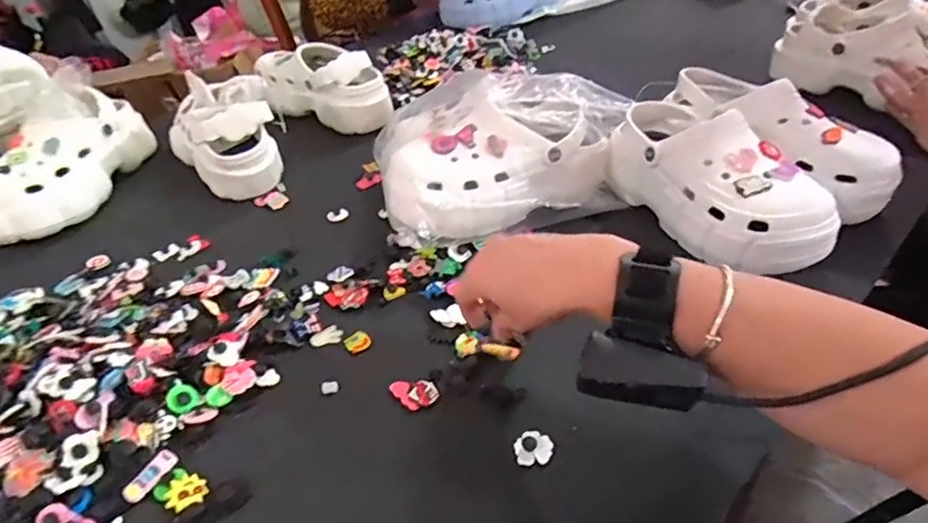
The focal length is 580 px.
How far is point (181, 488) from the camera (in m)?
0.427
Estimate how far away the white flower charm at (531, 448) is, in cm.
43.2
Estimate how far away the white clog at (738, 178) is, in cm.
57.9
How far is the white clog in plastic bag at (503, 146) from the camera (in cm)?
67.9
